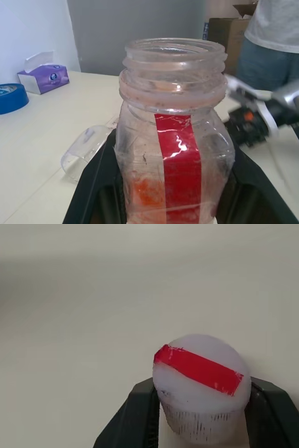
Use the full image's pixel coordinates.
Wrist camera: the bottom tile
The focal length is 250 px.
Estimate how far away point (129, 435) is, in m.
0.06
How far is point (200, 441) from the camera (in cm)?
8.5
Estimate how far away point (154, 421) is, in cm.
7.4
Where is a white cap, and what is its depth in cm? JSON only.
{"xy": [201, 388], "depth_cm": 7.5}
